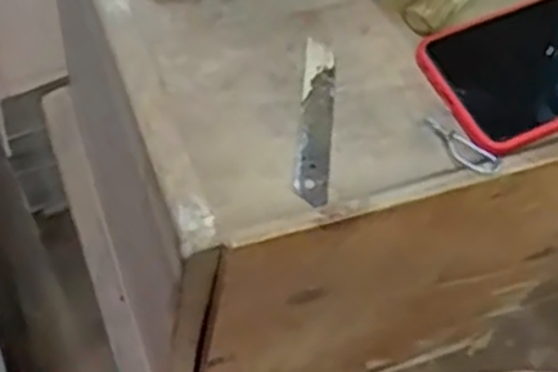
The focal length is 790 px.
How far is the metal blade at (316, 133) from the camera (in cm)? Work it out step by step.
Edges: (321, 43), (309, 205)
Actual span ≈ 8.8 cm
Apparent span = sqrt((321 - 309)^2 + (205 - 43)^2) = 162 px
Depth = focal length * actual span / apparent span = 790 * 8.8 / 162 = 42.9 cm
